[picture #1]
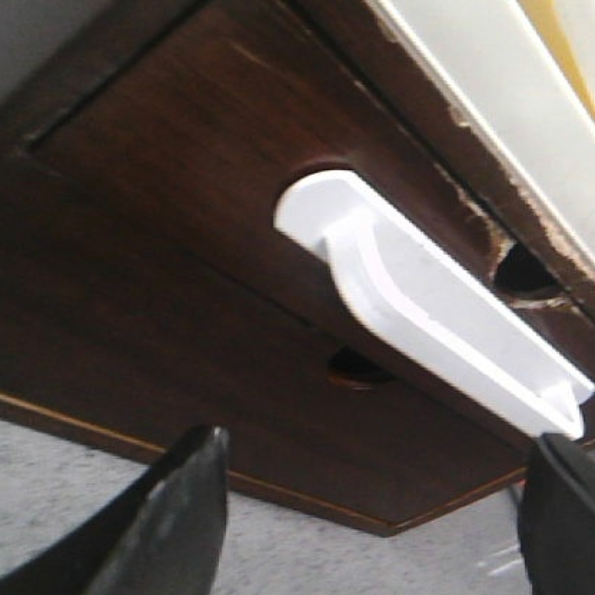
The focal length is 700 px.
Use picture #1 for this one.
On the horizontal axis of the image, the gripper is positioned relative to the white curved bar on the left.
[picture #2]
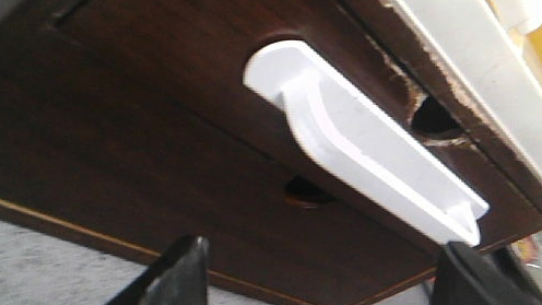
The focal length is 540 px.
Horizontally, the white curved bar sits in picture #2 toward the right.
